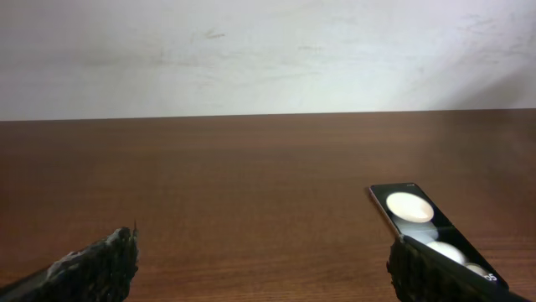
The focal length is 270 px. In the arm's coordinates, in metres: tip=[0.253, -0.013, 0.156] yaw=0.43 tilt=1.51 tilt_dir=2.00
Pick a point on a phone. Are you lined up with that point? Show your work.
Phone: at (417, 221)
Where the gripper would land if lowered vertically: below the picture
Gap right in the picture ≈ 0.184 m
Gap up in the picture ≈ 0.182 m
Picture right, in the arm's axes = (cos(yaw), sin(yaw)) = (cos(0.43), sin(0.43)) = (0.909, 0.417)
Picture up, in the arm's axes = (-sin(yaw), cos(yaw)) = (-0.417, 0.909)
Move = gap right * picture right + gap up * picture up = 0.184 * (0.909, 0.417) + 0.182 * (-0.417, 0.909) = (0.091, 0.242) m
New position = tip + move = (0.253, -0.013) + (0.091, 0.242) = (0.344, 0.229) m
Length of the move = sqrt(0.091^2 + 0.242^2) = 0.259 m
Lined up (within 0.02 m)? 0.259 >= 0.02, so no
